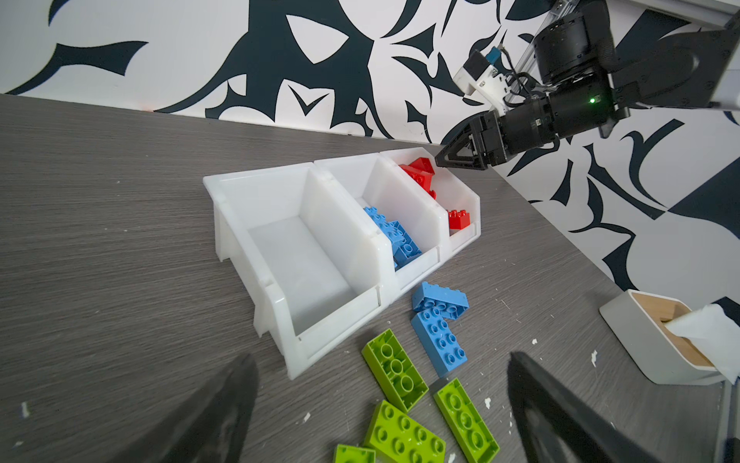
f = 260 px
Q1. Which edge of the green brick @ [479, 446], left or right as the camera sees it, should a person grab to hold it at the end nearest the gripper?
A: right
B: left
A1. B: left

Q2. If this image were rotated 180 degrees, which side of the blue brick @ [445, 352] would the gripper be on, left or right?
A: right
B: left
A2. A: right

